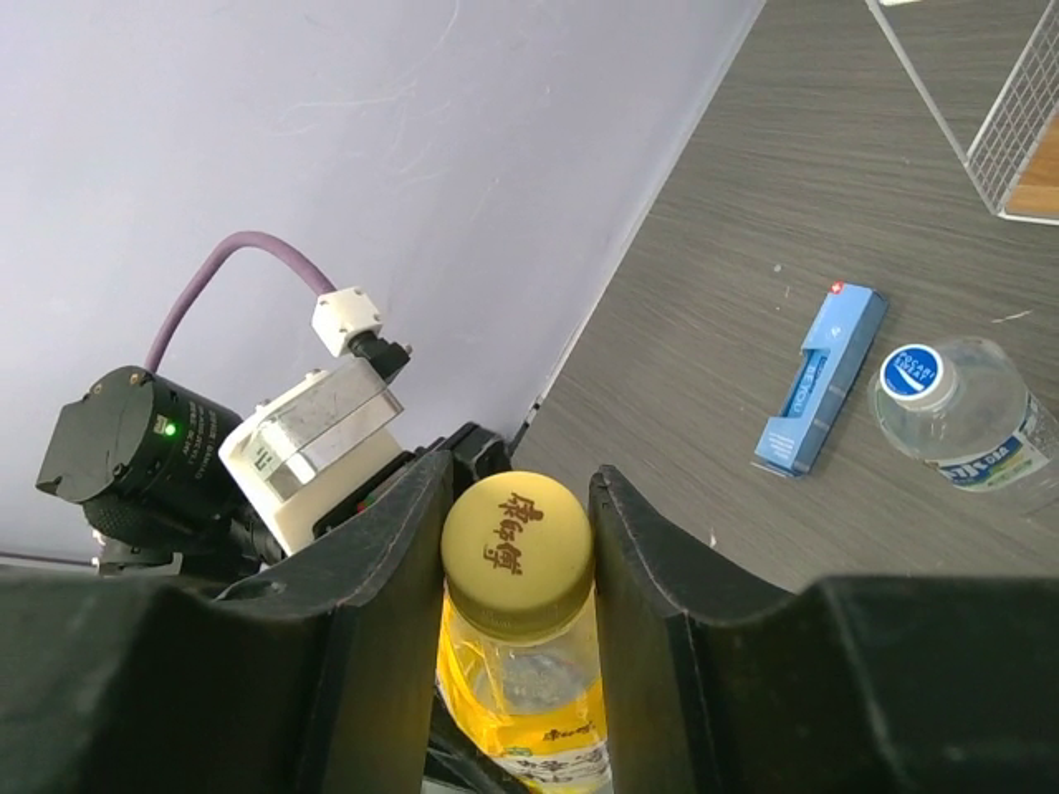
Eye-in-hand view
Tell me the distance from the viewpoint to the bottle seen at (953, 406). 0.315 m, roughly.
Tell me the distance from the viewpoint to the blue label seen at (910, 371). 0.313 m, roughly.
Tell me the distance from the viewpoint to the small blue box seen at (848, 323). 0.523 m, roughly.
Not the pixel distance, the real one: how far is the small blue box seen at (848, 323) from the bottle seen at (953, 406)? I get 0.223 m.
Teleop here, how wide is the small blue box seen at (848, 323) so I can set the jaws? About 0.042 m across.
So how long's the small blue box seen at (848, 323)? Somewhere around 0.166 m.
